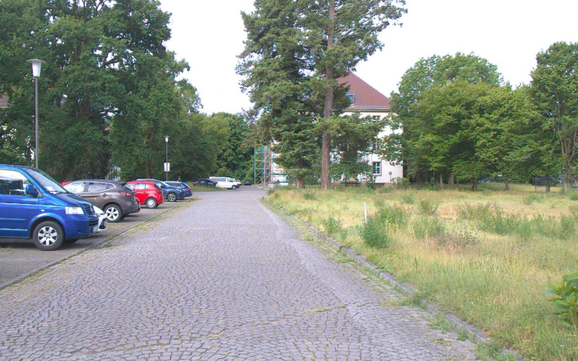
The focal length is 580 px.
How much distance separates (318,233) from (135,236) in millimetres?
5521

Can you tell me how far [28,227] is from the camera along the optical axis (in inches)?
528

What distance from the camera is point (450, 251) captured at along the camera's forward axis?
36.8 ft

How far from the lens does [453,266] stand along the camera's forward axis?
9.38 meters

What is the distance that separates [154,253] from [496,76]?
69.3 metres

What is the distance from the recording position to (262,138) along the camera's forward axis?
5727 cm

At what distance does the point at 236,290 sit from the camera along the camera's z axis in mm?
8179

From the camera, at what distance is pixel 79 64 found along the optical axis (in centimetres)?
6031

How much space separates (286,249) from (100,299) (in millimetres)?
6187

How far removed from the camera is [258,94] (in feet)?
186

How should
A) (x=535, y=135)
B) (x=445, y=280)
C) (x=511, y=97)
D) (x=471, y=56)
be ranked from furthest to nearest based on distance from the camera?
1. (x=471, y=56)
2. (x=511, y=97)
3. (x=535, y=135)
4. (x=445, y=280)

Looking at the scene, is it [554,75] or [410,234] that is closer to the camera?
[410,234]

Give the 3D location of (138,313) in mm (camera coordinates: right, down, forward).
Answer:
(-1736, 1464, 6686)

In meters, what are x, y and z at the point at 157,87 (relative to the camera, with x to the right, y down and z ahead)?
(-14.26, -9.63, 62.80)

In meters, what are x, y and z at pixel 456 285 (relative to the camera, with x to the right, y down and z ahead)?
(2.12, 1.26, 7.46)

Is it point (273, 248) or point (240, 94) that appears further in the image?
point (240, 94)

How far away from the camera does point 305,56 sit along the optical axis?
58069 millimetres

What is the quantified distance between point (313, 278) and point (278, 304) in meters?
2.06

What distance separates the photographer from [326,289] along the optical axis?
8436mm

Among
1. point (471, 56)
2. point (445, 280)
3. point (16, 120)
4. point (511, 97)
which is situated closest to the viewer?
point (445, 280)

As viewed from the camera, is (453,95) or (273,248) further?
(453,95)

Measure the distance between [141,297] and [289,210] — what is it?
21453mm

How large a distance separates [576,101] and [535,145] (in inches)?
160
